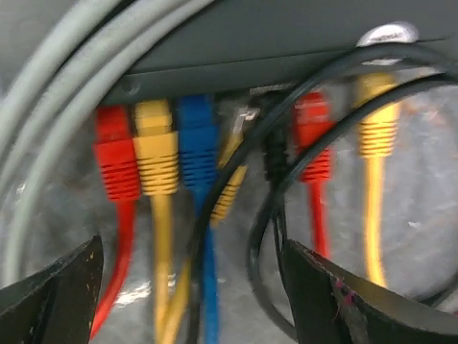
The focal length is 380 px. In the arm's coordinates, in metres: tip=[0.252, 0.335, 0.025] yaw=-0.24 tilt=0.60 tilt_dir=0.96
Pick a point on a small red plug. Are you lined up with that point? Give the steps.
Small red plug: pixel (114, 148)
Where the gripper would land, going straight down: (192, 249)
Offset right in the picture ≈ -0.027 m
Offset up in the picture ≈ 0.043 m
Picture right, in the arm's axes = (cos(yaw), sin(yaw)) = (cos(-0.24), sin(-0.24)) = (0.971, -0.238)
Picture up, in the arm's axes = (-sin(yaw), cos(yaw)) = (0.238, 0.971)
Move = offset right · picture right + offset up · picture up = -0.027 · (0.971, -0.238) + 0.043 · (0.238, 0.971) = (-0.016, 0.048) m
New position = tip + move = (0.252, 0.335) + (-0.016, 0.048) = (0.236, 0.383) m
Distance to move = √((-0.016)² + 0.048²) = 0.051 m
Lined up (within 0.02 m)? 0.051 ≥ 0.02, so no
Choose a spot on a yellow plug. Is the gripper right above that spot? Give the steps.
Yellow plug: pixel (378, 128)
Where the gripper would land, going straight down: (192, 249)
Offset right in the picture ≈ 0.073 m
Offset up in the picture ≈ 0.046 m
Picture right, in the arm's axes = (cos(yaw), sin(yaw)) = (cos(-0.24), sin(-0.24)) = (0.971, -0.238)
Picture up, in the arm's axes = (-sin(yaw), cos(yaw)) = (0.238, 0.971)
Move = offset right · picture right + offset up · picture up = 0.073 · (0.971, -0.238) + 0.046 · (0.238, 0.971) = (0.082, 0.027) m
New position = tip + move = (0.252, 0.335) + (0.082, 0.027) = (0.334, 0.362) m
Distance to move = √(0.082² + 0.027²) = 0.086 m
Lined up (within 0.02 m)? 0.086 ≥ 0.02, so no
